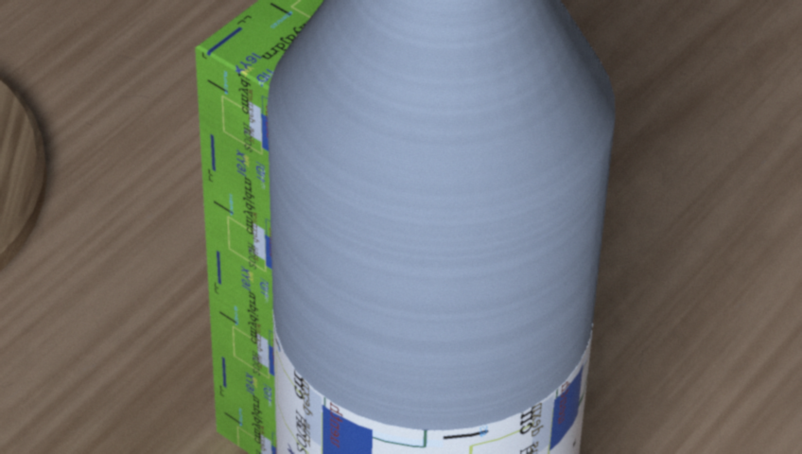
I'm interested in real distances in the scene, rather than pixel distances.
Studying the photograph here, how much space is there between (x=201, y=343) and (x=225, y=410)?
0.05 m

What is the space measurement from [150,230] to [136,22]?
11.7 centimetres

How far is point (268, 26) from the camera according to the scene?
0.73 metres

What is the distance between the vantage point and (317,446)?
677 millimetres

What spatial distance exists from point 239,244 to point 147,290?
134 millimetres

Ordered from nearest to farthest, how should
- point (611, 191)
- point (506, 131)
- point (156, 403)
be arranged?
point (506, 131)
point (156, 403)
point (611, 191)

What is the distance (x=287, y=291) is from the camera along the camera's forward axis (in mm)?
649

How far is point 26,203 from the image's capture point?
906mm

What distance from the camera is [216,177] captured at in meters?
0.76

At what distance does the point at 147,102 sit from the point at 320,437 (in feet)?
1.05

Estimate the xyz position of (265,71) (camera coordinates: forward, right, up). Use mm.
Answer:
(715, -39, 45)

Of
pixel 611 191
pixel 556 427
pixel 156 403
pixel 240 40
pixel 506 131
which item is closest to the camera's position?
pixel 506 131

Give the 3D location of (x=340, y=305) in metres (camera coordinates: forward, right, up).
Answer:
(0.628, -0.015, -0.020)

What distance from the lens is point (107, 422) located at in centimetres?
85.2

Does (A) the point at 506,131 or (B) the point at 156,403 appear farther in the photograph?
(B) the point at 156,403

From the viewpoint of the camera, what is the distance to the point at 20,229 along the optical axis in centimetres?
90.0

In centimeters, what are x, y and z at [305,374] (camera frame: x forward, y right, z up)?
(66.1, -2.6, -3.9)

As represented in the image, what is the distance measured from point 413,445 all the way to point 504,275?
66mm

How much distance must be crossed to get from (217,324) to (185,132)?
0.16m

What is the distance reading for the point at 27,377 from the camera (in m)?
0.86

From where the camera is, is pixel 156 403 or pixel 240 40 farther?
pixel 156 403

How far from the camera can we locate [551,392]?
26.03 inches
